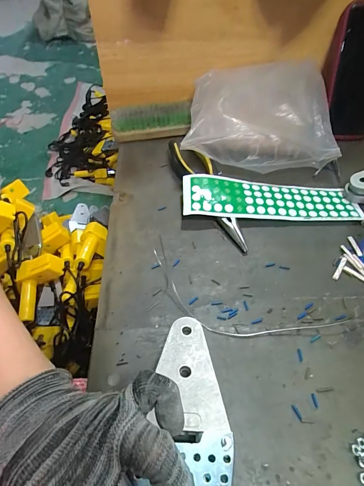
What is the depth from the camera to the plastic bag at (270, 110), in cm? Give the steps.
Edge pixels: (180, 146), (338, 146)
True span parallel to the image plane ~ 22.1 cm
Span in pixels = 338 - 180 = 158 px
Focal length ~ 300 px
Depth = focal length * true span / span in pixels = 300 * 22.1 / 158 = 42.0 cm
